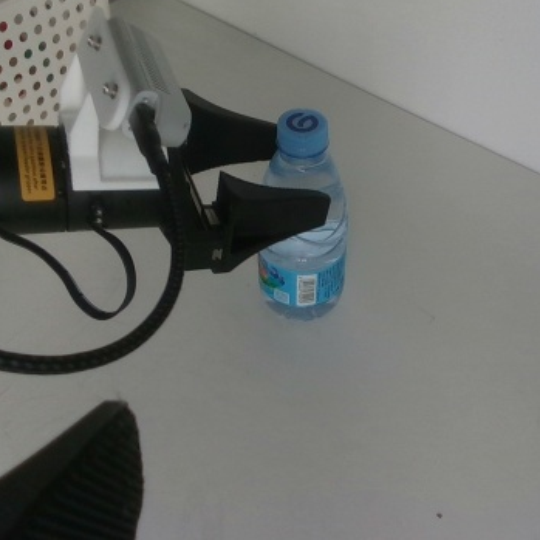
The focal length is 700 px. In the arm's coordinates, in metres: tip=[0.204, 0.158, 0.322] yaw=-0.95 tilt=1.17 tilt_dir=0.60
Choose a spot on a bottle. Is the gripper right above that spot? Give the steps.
Bottle: pixel (307, 257)
Where the gripper would land: below the picture
Offset right in the picture ~ -0.006 m
Offset up in the picture ~ 0.276 m
Picture right, in the arm's axes = (cos(yaw), sin(yaw)) = (cos(-0.95), sin(-0.95)) = (0.582, -0.813)
Picture up, in the arm's axes = (-sin(yaw), cos(yaw)) = (0.813, 0.582)
Move = offset right * picture right + offset up * picture up = -0.006 * (0.582, -0.813) + 0.276 * (0.813, 0.582) = (0.221, 0.166) m
Target = tip + move = (0.204, 0.158) + (0.221, 0.166) = (0.425, 0.324) m
Distance to move = sqrt(0.221**2 + 0.166**2) = 0.276 m
Lined up (within 0.02 m)? 0.276 >= 0.02, so no
